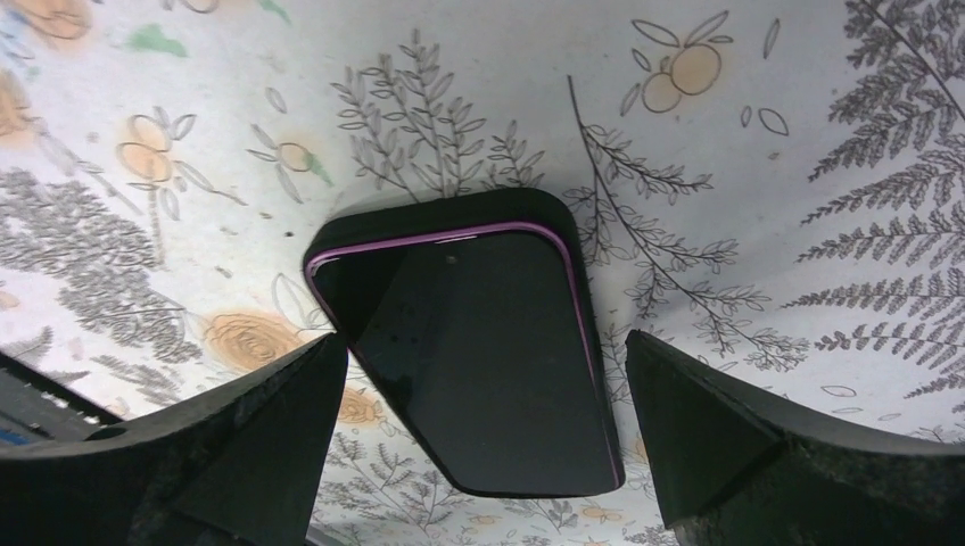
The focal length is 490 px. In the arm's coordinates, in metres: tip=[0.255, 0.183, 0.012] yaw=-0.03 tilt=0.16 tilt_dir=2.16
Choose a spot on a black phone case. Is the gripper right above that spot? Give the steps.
Black phone case: pixel (513, 204)
Going straight down, the gripper lands at: (484, 339)
Error right in the image ≈ 0.008 m
Error up in the image ≈ 0.047 m
Image right, in the arm's axes = (cos(yaw), sin(yaw)) = (cos(-0.03), sin(-0.03)) = (1.000, -0.030)
Image up, in the arm's axes = (-sin(yaw), cos(yaw)) = (0.030, 1.000)
Move = error right × image right + error up × image up = 0.008 × (1.000, -0.030) + 0.047 × (0.030, 1.000) = (0.009, 0.047) m
Target = tip + move = (0.255, 0.183) + (0.009, 0.047) = (0.264, 0.230) m
Distance to move = √(0.009² + 0.047²) = 0.048 m
Lined up (within 0.02 m)? 0.048 ≥ 0.02, so no
